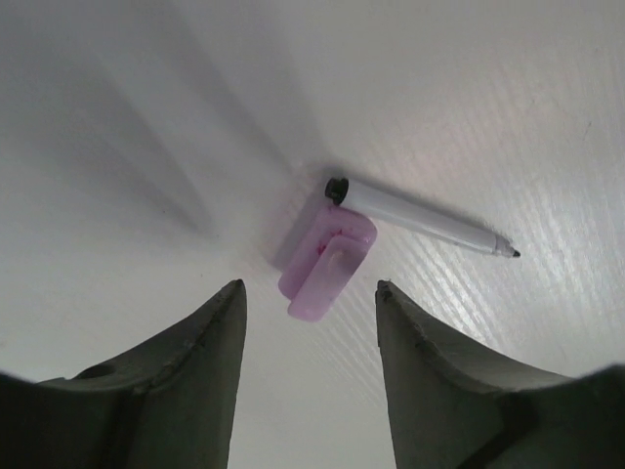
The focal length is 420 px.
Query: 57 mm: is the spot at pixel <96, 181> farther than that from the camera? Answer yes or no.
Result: yes
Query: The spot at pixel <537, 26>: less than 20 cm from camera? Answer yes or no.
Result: yes
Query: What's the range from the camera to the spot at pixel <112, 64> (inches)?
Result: 5 in
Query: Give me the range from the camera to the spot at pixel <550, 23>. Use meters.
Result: 0.12 m
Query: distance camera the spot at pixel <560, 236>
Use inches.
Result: 7 in
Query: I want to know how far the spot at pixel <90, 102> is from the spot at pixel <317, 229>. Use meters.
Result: 0.08 m
